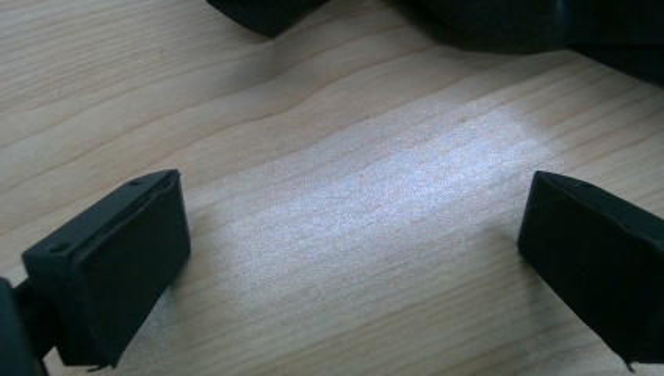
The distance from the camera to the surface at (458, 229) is 9.9 centimetres.
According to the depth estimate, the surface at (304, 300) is 9.2 centimetres from the camera.
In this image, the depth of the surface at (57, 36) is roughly 12.6 centimetres.
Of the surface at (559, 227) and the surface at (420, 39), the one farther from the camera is the surface at (420, 39).
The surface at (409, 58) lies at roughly 12.4 centimetres from the camera.
